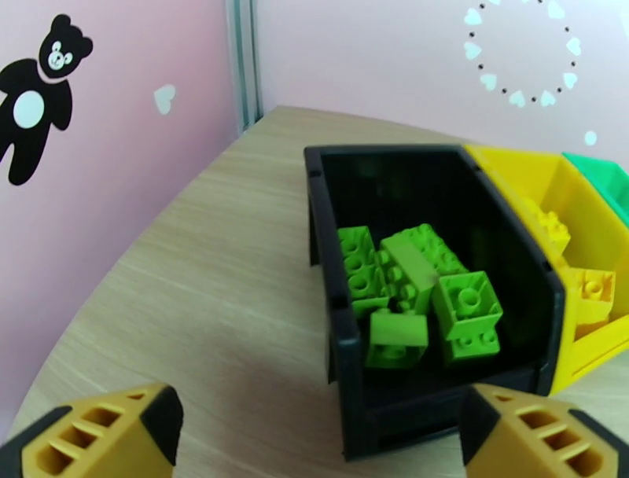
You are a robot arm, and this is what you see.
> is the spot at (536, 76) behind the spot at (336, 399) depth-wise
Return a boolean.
True
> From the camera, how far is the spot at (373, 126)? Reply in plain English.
Looks like 42 cm.
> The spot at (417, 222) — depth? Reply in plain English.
Roughly 26 cm from the viewpoint.
